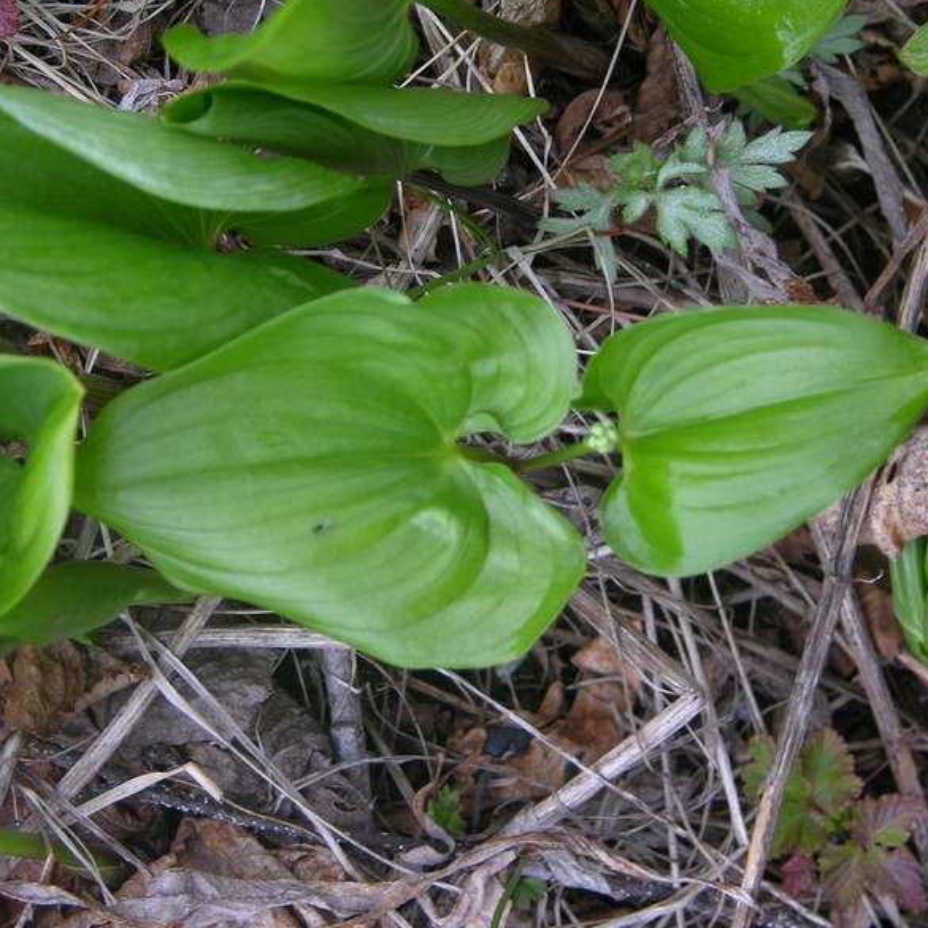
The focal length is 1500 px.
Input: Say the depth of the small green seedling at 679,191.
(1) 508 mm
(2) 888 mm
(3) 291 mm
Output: 3
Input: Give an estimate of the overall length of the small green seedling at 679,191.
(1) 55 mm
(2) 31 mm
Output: 1
